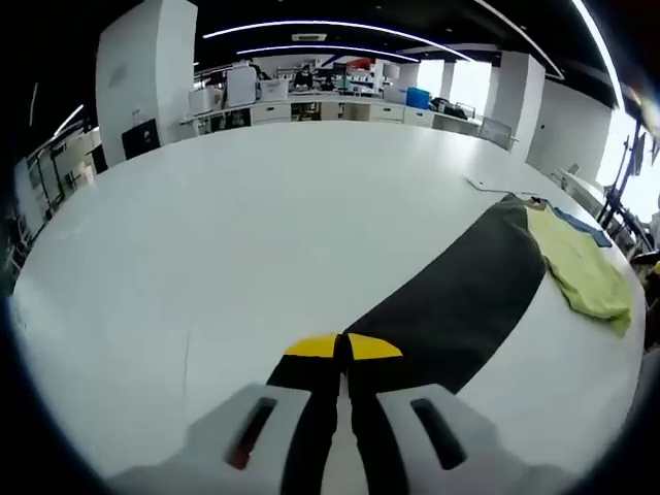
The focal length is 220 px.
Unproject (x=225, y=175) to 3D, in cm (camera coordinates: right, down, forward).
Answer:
(-22.9, -13.3, 37.7)

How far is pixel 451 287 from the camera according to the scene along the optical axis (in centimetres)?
18.3

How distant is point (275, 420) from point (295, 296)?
0.151 metres

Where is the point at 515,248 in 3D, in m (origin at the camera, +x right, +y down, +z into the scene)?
(0.232, 0.008, 0.219)

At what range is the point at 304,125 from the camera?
68.0cm

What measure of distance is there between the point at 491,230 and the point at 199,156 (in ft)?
2.271

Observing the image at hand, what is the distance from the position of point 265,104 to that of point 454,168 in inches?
76.57

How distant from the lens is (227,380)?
126mm

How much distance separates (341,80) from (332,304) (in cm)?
621.7

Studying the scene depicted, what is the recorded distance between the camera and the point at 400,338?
0.147 meters

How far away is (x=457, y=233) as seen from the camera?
256 mm

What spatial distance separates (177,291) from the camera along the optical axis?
7.29 inches

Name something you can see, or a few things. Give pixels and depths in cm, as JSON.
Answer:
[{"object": "black sleeve", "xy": [454, 299], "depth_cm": 17.1}, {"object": "white table", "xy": [259, 227], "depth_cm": 26.1}]

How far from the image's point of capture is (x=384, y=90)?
7.795ft

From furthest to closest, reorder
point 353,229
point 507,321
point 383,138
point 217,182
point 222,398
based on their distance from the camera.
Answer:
1. point 383,138
2. point 217,182
3. point 353,229
4. point 507,321
5. point 222,398

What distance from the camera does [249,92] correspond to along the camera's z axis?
5.162 ft

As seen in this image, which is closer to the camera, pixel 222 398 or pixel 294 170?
pixel 222 398

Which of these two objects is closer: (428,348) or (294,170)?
(428,348)
